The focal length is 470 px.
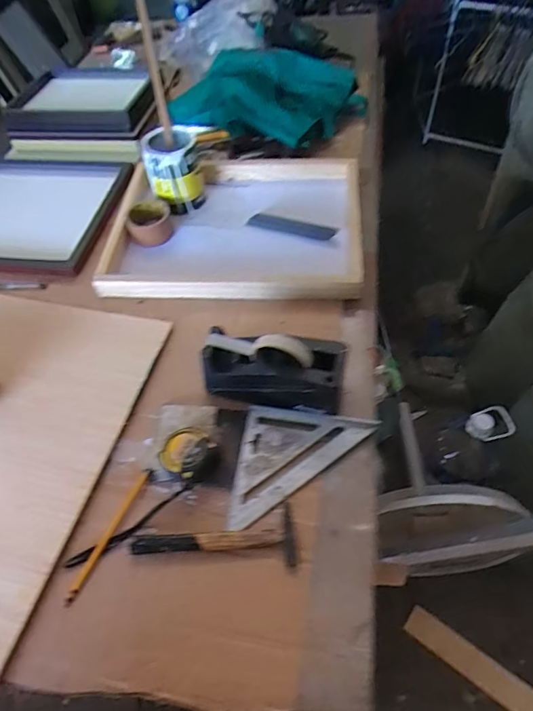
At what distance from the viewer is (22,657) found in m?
0.53

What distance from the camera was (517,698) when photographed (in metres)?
1.08

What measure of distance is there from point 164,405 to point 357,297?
37.3 centimetres

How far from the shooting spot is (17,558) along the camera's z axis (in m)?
0.59

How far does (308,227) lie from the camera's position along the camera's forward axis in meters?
0.93

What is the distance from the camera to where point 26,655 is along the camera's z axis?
531 mm

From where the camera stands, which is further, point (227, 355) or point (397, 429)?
point (397, 429)

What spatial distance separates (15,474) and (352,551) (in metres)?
0.47

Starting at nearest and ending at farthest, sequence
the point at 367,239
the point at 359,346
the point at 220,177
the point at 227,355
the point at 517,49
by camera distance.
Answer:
the point at 227,355 → the point at 359,346 → the point at 367,239 → the point at 220,177 → the point at 517,49

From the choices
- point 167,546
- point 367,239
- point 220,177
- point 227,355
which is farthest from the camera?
point 220,177

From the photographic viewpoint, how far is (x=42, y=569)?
58.1cm

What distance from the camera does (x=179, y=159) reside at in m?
0.93

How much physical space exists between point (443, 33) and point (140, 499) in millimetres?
2371

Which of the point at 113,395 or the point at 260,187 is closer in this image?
the point at 113,395

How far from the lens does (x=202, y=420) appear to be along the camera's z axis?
68.6 cm

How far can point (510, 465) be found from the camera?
108.4cm

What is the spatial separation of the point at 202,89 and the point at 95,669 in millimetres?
1242

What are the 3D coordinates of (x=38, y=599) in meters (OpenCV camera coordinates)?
(-0.274, 0.292, 0.565)

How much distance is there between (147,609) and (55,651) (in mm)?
106

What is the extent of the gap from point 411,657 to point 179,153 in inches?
49.77

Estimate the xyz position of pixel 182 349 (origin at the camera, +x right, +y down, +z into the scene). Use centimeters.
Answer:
(-13.9, -1.0, 78.2)

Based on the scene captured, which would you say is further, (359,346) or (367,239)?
(367,239)

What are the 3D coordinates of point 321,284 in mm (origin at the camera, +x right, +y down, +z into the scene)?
(95, -123, 818)
